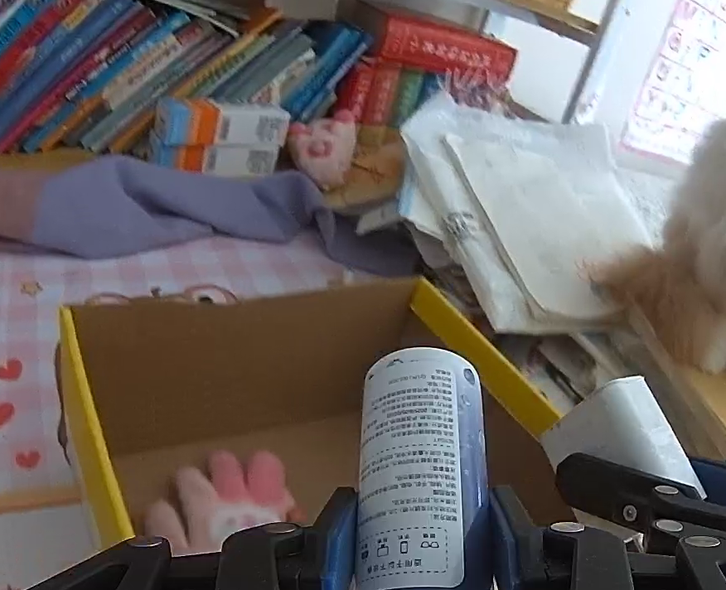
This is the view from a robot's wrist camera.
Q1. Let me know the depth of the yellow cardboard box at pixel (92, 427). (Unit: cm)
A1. 23.3

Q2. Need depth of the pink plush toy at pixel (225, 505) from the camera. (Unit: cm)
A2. 33.0

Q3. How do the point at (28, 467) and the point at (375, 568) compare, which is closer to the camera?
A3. point at (375, 568)

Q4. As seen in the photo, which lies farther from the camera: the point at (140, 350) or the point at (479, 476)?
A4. point at (140, 350)

